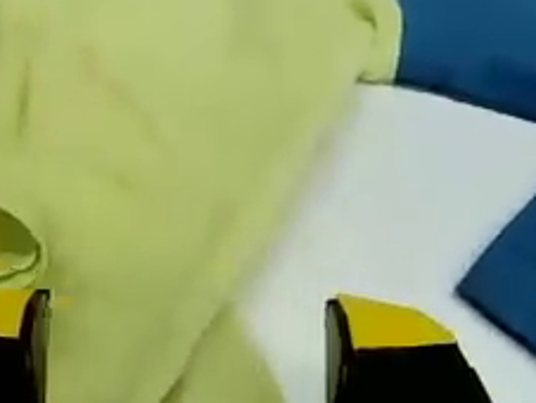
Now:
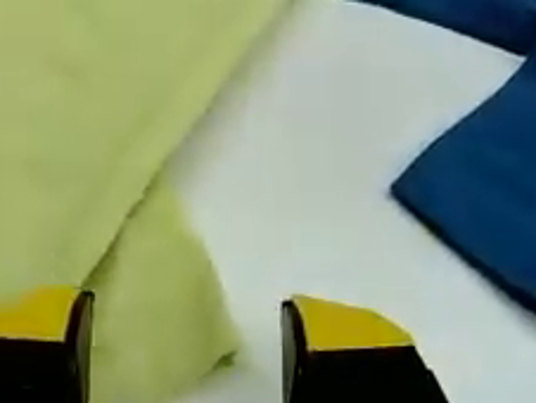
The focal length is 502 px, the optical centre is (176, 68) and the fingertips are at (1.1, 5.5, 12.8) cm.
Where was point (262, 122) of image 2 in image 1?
[326, 228]
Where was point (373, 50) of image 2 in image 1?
[432, 142]
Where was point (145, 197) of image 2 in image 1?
[214, 325]
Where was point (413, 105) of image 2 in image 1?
[474, 197]
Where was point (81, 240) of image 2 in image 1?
[153, 373]
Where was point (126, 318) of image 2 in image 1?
out of view
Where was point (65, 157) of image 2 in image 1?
[126, 278]
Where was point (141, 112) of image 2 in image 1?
[202, 227]
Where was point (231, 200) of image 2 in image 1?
[297, 314]
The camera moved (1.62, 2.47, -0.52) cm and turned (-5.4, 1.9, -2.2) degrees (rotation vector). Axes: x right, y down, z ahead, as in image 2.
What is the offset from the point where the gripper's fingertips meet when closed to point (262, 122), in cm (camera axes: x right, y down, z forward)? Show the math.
Match in image 1: (326, 228)
Lens distortion: too large to triangulate
Depth ≈ 18.6 cm
Right of the camera = (x - centre x) × depth / focal length = (262 - 176) × 18.6 / 502 = 3.2 cm
Down from the camera = (y - centre y) × depth / focal length = (122 - 68) × 18.6 / 502 = 2.0 cm
Offset = (right, down, depth) - fingertips = (3.2, 2.0, 18.6) - (1.1, 5.5, 12.8) = (2.1, -3.5, 5.8) cm
Is that point where the fingertips would close? no
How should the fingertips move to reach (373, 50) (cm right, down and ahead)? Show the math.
Match in image 1: (432, 142)
Lens distortion: too large to triangulate
Depth ≈ 20.1 cm
Right of the camera ≈ 8.3 cm
Down from the camera ≈ -0.7 cm
Offset = (right, down, depth) - fingertips = (8.3, -0.7, 20.1) - (1.1, 5.5, 12.8) = (7.2, -6.2, 7.3) cm
Is that point where the fingertips would close? no
